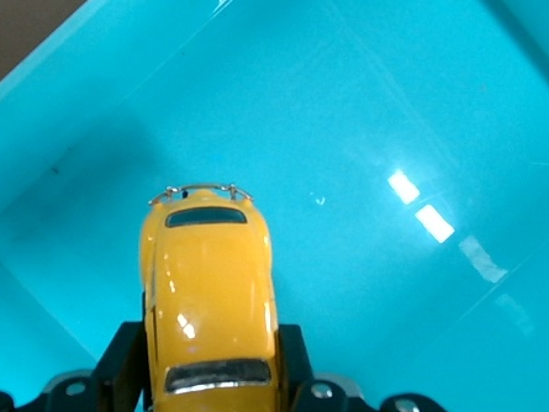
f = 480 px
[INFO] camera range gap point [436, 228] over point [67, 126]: 59 millimetres
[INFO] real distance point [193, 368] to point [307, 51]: 182 millimetres
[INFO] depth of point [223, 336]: 136 millimetres
